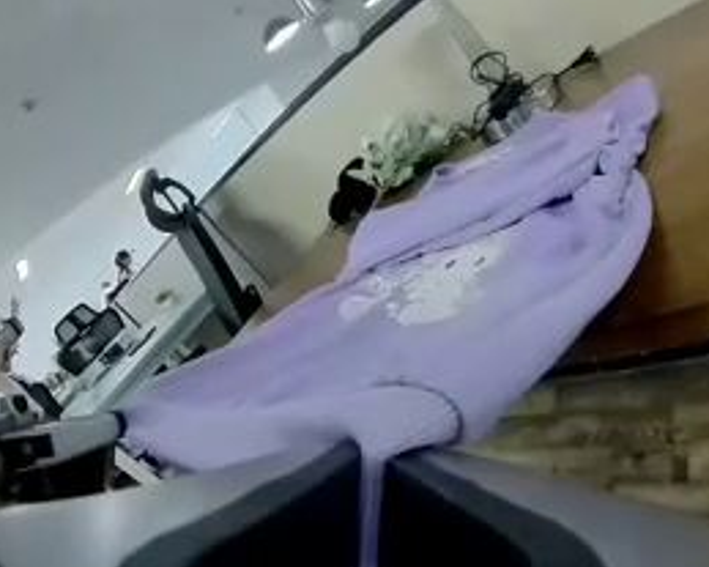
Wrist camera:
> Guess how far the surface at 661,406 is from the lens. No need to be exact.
81 centimeters
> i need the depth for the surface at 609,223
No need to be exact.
24 centimeters
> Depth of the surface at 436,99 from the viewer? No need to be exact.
77 centimeters
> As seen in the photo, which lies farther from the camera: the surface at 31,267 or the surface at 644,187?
The surface at 31,267
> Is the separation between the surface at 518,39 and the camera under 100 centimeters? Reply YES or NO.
YES
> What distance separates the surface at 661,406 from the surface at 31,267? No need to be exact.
569 centimeters
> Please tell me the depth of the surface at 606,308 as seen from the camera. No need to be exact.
22 centimeters
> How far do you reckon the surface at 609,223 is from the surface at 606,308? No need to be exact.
6 centimeters
